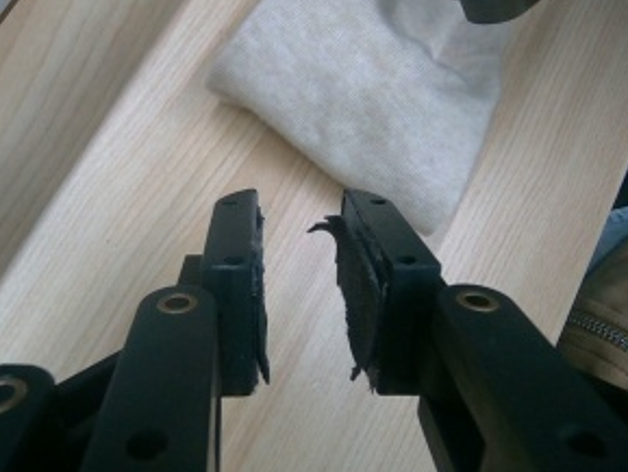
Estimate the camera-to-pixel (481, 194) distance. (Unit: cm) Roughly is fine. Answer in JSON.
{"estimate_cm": 18}
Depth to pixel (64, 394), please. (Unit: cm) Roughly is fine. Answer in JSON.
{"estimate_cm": 6}
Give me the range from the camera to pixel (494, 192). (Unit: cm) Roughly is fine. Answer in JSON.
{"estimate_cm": 18}
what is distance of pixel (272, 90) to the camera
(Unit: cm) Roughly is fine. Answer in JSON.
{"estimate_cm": 15}
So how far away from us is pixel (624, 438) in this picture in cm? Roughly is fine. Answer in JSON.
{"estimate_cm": 5}
